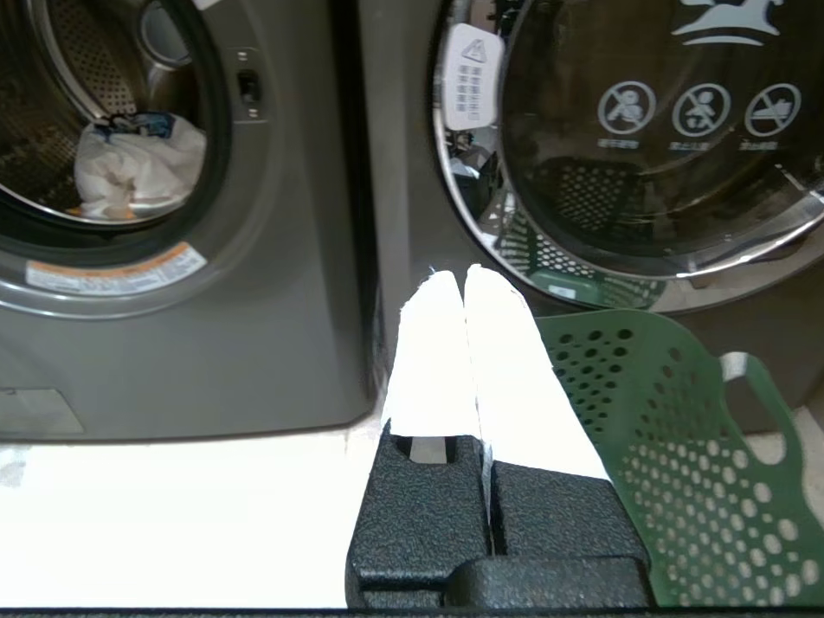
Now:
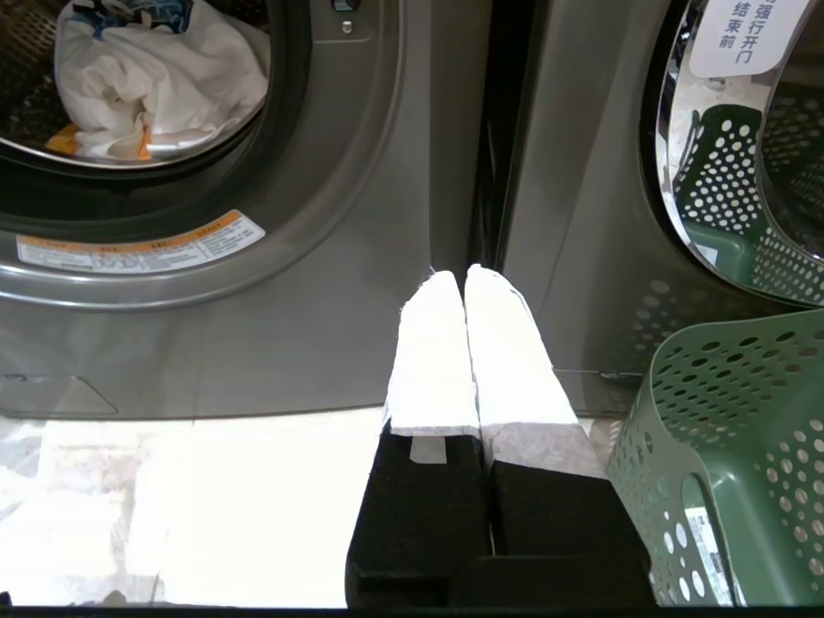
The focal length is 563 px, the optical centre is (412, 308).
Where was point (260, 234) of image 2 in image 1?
[202, 262]
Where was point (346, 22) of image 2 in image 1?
[253, 110]
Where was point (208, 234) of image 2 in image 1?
[164, 262]
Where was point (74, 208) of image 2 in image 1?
[71, 246]
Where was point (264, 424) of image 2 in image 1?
[208, 448]
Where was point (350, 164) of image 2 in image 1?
[259, 204]
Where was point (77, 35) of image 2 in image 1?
[94, 142]
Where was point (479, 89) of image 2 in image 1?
[339, 151]
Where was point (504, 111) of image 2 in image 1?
[363, 169]
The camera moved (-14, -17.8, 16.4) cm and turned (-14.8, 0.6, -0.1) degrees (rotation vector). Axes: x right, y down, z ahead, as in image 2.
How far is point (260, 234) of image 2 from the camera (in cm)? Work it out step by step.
Match in image 1: (202, 262)
Lens distortion: small
With the camera's turn undone = (202, 262) rotated by (14.8, -0.6, 0.1) degrees = (183, 108)
Shift in y = 108 - 234 = -126 px
Pixels from centre = 108 - 308 = -200 px
Depth = (focal length · move down - pixels from centre · move ahead) / shift = (563 · (-17.8) - (-200) · 16.4) / (-126) = (-10021.4 - (-3280)) / (-126) = -6741.4 / (-126) = 53.5 cm
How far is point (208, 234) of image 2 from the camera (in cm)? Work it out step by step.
Match in image 1: (164, 262)
Lens distortion: small
With the camera's turn undone = (164, 262) rotated by (14.8, -0.6, 0.1) degrees = (143, 108)
Shift in y = 108 - 234 = -126 px
Pixels from centre = 108 - 308 = -200 px
Depth = (focal length · move down - pixels from centre · move ahead) / shift = (563 · (-17.8) - (-200) · 16.4) / (-126) = (-10021.4 - (-3280)) / (-126) = -6741.4 / (-126) = 53.5 cm
